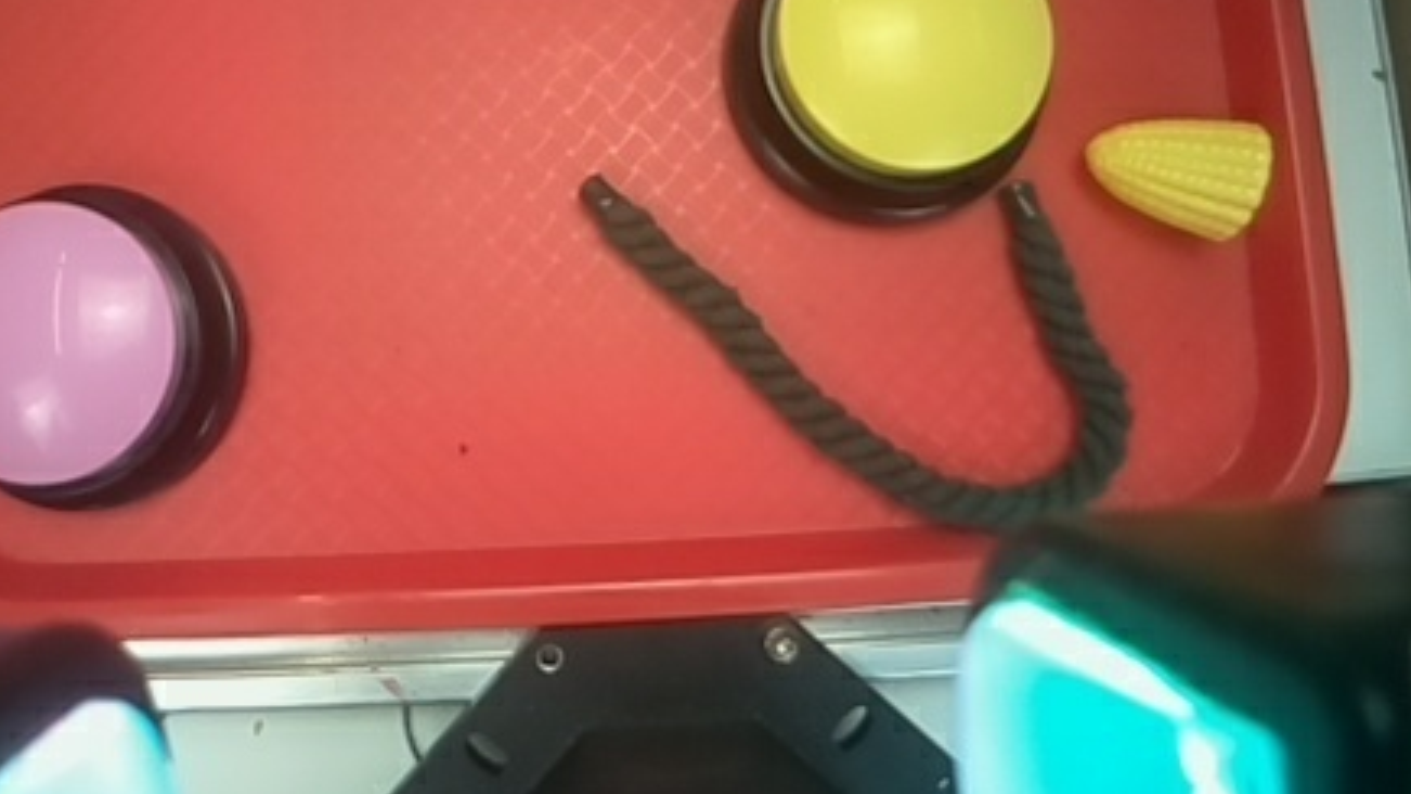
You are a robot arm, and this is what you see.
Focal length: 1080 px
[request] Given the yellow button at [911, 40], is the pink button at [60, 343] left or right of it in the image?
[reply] Left.
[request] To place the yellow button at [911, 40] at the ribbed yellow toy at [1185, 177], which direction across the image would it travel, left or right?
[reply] Right.
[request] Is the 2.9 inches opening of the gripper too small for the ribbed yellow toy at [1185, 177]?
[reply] No.
